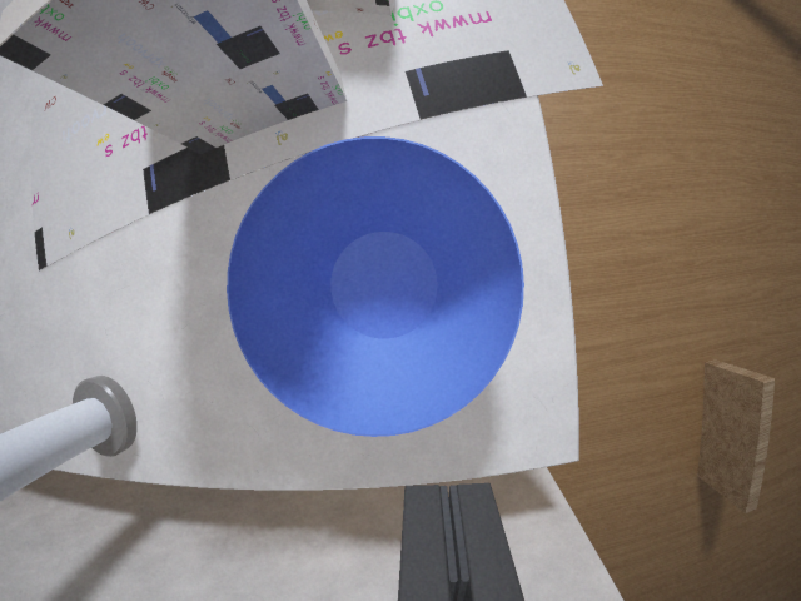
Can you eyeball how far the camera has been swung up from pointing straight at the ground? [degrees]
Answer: 5
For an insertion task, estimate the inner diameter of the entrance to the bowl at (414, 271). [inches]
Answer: 7.6
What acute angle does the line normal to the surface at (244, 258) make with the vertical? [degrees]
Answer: 71
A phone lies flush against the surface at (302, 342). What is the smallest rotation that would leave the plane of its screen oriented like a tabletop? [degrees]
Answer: 56
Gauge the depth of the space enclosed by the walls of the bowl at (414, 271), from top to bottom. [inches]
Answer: 3.4
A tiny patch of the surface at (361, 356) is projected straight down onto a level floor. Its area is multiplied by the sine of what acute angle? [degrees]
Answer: 38
